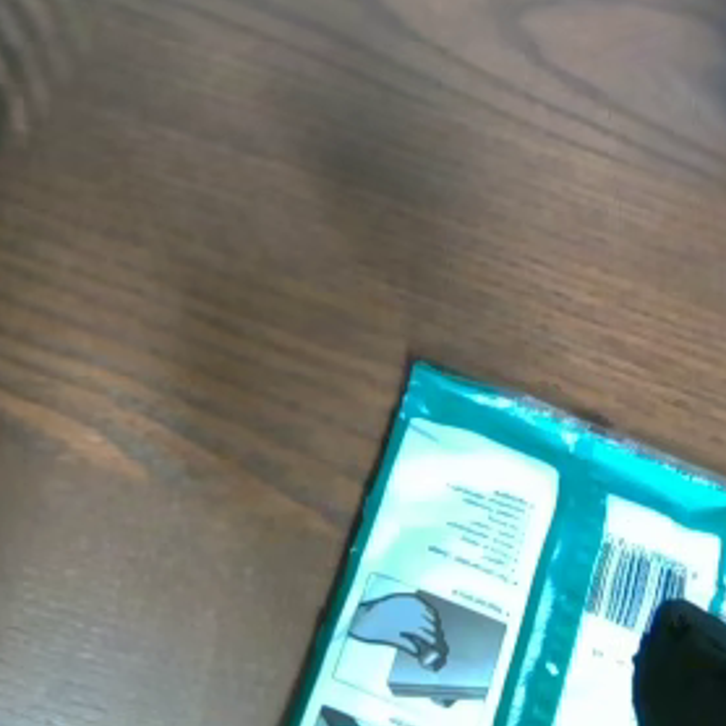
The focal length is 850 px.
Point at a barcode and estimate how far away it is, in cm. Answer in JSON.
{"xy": [635, 575], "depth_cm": 30.6}
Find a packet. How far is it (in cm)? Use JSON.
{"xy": [539, 528], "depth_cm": 30.7}
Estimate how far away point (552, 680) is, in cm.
29.1
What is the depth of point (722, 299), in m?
0.36
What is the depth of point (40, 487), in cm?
30.5
